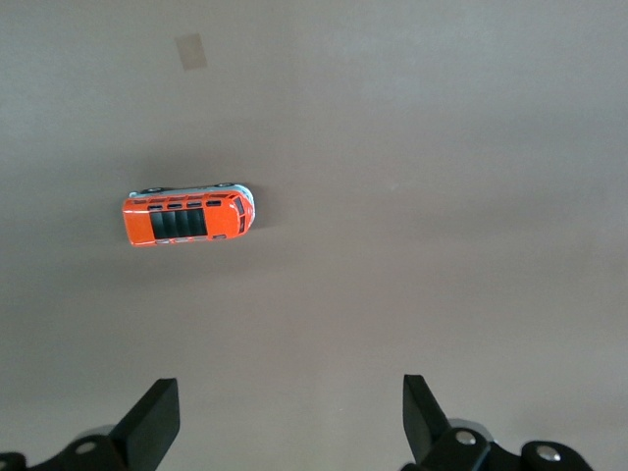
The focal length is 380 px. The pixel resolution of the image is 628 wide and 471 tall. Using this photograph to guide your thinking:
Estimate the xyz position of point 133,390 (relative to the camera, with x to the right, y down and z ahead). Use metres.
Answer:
(-0.235, 0.193, 0.483)

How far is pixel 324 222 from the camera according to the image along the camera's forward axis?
0.43 metres

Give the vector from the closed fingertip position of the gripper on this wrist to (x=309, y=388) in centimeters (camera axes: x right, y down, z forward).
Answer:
(0.0, 13.7, 34.6)

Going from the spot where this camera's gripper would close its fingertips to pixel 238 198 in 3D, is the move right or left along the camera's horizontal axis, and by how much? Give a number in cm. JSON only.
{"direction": "left", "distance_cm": 6.6}

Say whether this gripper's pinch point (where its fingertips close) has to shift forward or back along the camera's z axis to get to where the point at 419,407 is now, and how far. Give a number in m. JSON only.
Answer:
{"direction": "back", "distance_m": 0.041}

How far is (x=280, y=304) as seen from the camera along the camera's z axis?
0.46m

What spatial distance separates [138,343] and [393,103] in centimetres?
40.6

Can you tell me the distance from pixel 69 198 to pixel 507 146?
18.79 inches

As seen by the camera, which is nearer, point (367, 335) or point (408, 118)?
point (408, 118)

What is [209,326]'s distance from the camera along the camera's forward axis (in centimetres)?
46.3

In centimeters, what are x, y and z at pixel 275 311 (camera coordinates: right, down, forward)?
(-5.1, 8.8, 46.5)

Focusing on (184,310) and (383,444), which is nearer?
(184,310)

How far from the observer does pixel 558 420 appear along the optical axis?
57.9cm

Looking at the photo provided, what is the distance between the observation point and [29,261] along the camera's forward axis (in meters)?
0.41

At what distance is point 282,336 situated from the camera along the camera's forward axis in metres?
0.48

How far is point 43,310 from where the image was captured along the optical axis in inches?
17.08

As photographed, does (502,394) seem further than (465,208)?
Yes

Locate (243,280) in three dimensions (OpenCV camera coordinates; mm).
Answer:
(-86, 47, 447)

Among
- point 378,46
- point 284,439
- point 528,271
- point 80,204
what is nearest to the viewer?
point 378,46

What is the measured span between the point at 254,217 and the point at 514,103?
308mm

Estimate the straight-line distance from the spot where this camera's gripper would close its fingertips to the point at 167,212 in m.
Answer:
0.25

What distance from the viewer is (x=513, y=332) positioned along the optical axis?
0.51 meters

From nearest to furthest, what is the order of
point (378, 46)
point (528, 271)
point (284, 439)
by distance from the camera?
point (378, 46) → point (528, 271) → point (284, 439)

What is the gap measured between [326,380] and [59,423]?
351 millimetres

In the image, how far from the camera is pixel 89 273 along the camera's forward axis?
425mm

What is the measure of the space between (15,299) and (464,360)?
56.1cm

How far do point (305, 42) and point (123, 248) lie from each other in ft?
0.95
